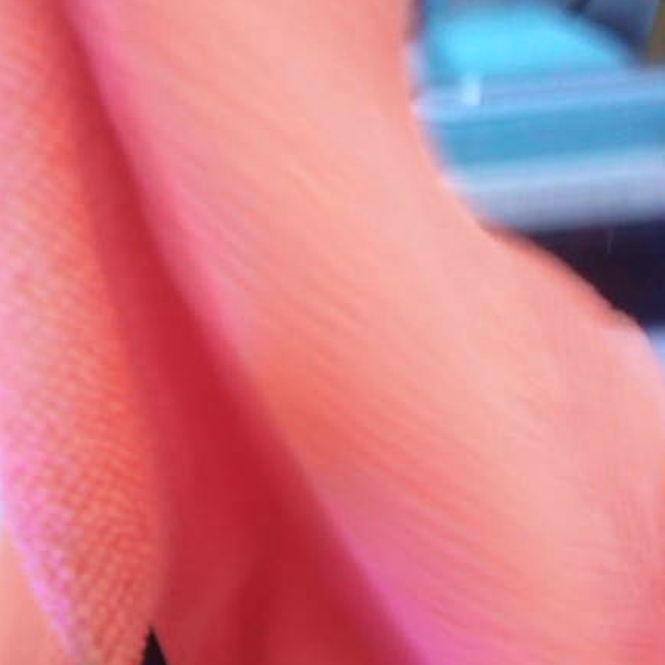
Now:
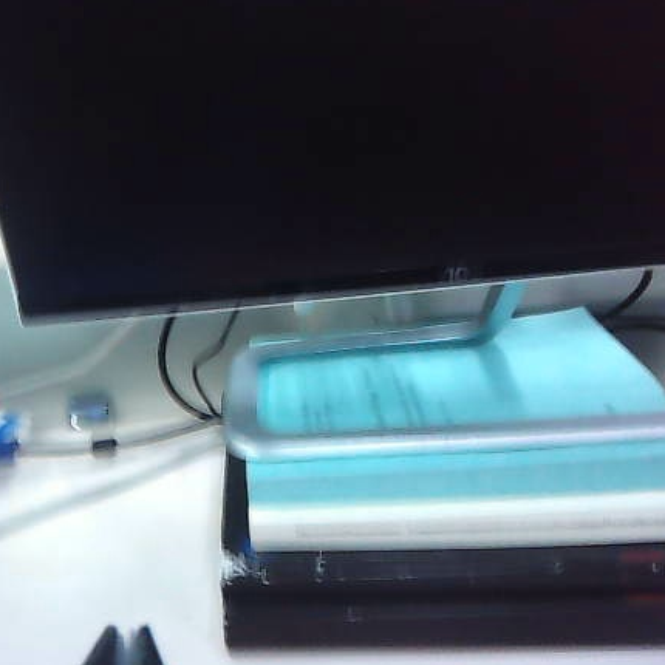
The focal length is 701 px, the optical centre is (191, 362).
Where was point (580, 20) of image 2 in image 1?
out of view
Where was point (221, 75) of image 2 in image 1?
out of view
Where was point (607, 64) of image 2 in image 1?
out of view
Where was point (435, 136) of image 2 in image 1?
out of view
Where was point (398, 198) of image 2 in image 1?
out of view
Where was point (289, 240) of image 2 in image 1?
out of view
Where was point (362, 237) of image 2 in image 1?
out of view
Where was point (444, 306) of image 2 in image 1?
out of view
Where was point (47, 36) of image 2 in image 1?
out of view
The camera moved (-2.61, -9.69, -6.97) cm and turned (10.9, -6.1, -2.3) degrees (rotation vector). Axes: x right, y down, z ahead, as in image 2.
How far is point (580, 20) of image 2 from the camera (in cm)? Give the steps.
Match in image 1: out of view, so can't triangulate
Estimated depth ≈ 34.3 cm
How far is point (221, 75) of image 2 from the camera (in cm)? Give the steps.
Match in image 1: out of view, so can't triangulate
Estimated depth ≈ 36.2 cm
